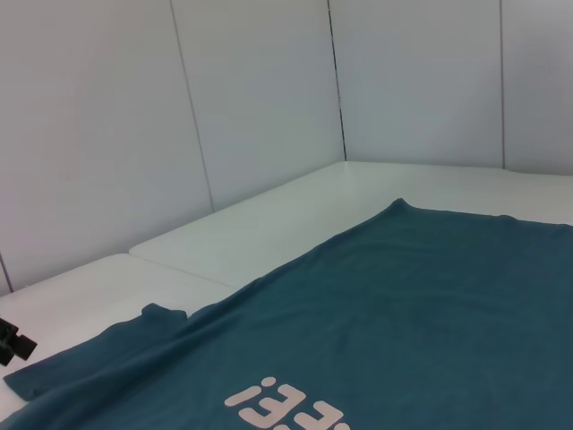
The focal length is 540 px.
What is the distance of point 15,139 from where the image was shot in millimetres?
825

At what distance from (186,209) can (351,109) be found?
451 mm

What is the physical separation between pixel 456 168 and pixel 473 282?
49.9cm

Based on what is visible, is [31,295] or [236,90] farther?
[236,90]

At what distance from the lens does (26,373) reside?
58.6 cm

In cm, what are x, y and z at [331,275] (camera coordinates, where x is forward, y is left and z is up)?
(70.5, -5.2, -7.6)

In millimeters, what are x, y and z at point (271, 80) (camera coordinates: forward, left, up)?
(1132, 42, 285)

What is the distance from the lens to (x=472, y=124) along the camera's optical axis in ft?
3.373

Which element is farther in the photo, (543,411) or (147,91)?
(147,91)

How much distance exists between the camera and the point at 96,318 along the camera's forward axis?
70.0 centimetres

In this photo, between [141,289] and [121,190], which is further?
[121,190]

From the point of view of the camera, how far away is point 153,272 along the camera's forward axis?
2.702 feet

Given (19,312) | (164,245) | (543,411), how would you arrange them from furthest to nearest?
(164,245), (19,312), (543,411)

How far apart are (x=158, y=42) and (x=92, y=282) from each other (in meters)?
0.431

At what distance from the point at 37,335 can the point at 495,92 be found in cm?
82.4

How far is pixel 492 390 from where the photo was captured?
443 millimetres

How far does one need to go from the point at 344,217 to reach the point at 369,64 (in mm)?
406

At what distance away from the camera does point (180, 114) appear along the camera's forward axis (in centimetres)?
100.8

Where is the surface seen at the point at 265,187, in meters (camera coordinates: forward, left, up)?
(1.172, 0.057, 0.063)

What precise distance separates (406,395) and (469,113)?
708mm

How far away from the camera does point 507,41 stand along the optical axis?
3.033 ft

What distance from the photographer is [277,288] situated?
0.692 meters

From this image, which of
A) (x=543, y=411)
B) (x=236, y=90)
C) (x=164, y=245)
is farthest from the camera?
(x=236, y=90)
